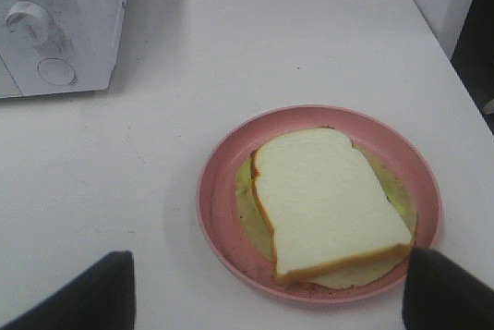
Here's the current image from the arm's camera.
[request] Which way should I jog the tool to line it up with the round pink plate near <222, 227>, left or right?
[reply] left
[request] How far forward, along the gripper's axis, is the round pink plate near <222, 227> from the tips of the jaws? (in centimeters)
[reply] 25.7
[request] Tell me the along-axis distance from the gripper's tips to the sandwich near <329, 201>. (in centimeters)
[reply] 23.4
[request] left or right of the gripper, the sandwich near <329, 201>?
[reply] right
